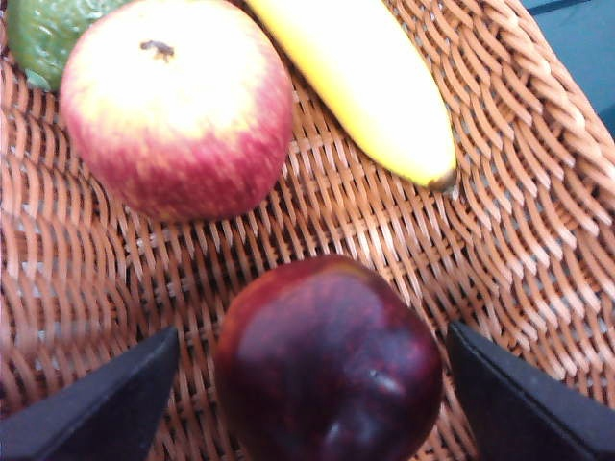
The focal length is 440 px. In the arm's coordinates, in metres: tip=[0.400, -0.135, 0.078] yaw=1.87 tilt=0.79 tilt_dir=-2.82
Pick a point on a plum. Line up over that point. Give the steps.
Plum: at (327, 361)
Where the gripper would land: (318, 335)
Offset right in the image ≈ 0.002 m
Offset up in the image ≈ -0.009 m
Image right, in the arm's axes = (cos(yaw), sin(yaw)) = (cos(1.87), sin(1.87)) = (-0.295, 0.956)
Image up, in the arm's axes = (-sin(yaw), cos(yaw)) = (-0.956, -0.295)
Move = offset right * image right + offset up * image up = 0.002 * (-0.295, 0.956) + (-0.009) * (-0.956, -0.295) = (0.008, 0.005) m
New position = tip + move = (0.400, -0.135) + (0.008, 0.005) = (0.408, -0.130) m
Distance to move = sqrt(0.008^2 + 0.005^2) = 0.009 m
Lined up to begin with (within 0.02 m)? 0.009 < 0.02, so yes
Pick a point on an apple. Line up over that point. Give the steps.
Apple: at (178, 106)
Where the gripper would land: (318, 335)
Offset right in the image ≈ -0.038 m
Offset up in the image ≈ 0.058 m
Image right, in the arm's axes = (cos(yaw), sin(yaw)) = (cos(1.87), sin(1.87)) = (-0.295, 0.956)
Image up, in the arm's axes = (-sin(yaw), cos(yaw)) = (-0.956, -0.295)
Move = offset right * image right + offset up * image up = -0.038 * (-0.295, 0.956) + 0.058 * (-0.956, -0.295) = (-0.044, -0.053) m
New position = tip + move = (0.400, -0.135) + (-0.044, -0.053) = (0.356, -0.188) m
Distance to move = sqrt((-0.044)^2 + (-0.053)^2) = 0.069 m
Lined up to begin with (within 0.02 m)? 0.069 >= 0.02, so no
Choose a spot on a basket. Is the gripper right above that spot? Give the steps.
Basket: at (539, 192)
Where the gripper would land: (318, 335)
Offset right in the image ≈ 0.074 m
Offset up in the image ≈ 0.048 m
Image right, in the arm's axes = (cos(yaw), sin(yaw)) = (cos(1.87), sin(1.87)) = (-0.295, 0.956)
Image up, in the arm's axes = (-sin(yaw), cos(yaw)) = (-0.956, -0.295)
Move = offset right * image right + offset up * image up = 0.074 * (-0.295, 0.956) + 0.048 * (-0.956, -0.295) = (-0.068, 0.057) m
New position = tip + move = (0.400, -0.135) + (-0.068, 0.057) = (0.332, -0.078) m
Distance to move = sqrt((-0.068)^2 + 0.057^2) = 0.089 m
Lined up (within 0.02 m)? 0.089 >= 0.02, so no
